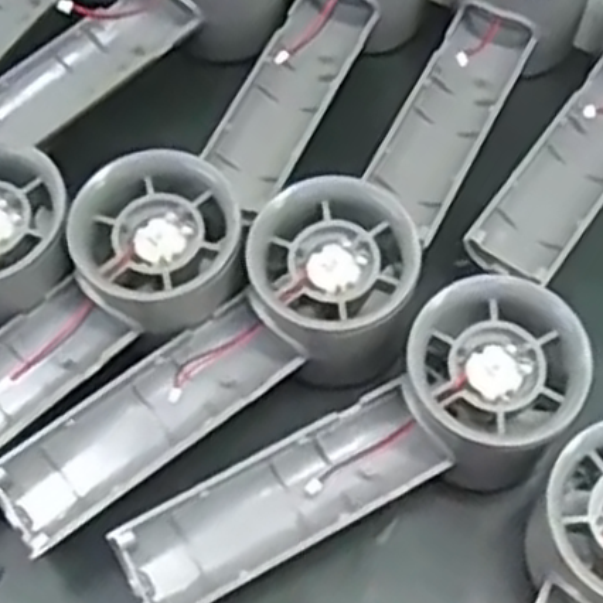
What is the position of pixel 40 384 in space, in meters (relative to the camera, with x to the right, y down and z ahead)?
(-0.087, 0.028, 0.354)

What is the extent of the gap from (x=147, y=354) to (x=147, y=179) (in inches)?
2.39

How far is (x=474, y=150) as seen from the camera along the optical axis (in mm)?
387

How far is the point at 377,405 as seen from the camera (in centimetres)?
34.6

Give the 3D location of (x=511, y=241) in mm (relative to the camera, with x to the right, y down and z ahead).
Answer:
(78, -22, 378)

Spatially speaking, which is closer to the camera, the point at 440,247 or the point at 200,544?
the point at 200,544

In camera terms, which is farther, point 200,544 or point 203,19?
point 203,19

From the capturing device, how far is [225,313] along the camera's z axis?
359mm

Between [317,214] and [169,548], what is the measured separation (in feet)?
0.393

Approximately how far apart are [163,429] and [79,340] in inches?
1.65

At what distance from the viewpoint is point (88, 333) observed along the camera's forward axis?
1.175ft

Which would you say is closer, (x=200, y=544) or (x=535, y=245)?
(x=200, y=544)

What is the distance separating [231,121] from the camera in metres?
0.398

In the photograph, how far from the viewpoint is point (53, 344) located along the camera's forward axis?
1.155 ft

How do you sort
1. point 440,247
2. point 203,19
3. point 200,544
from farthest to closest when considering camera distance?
1. point 203,19
2. point 440,247
3. point 200,544

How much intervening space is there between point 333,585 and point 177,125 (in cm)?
21.1

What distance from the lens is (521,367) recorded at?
0.335 m

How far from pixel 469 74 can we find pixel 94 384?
189 millimetres

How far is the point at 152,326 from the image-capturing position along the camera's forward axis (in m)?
0.357

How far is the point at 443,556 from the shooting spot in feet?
1.160

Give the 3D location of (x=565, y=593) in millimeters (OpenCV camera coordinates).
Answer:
(80, 88, 314)

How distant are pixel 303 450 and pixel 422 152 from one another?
127 millimetres

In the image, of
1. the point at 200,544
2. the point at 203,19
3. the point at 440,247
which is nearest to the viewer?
the point at 200,544
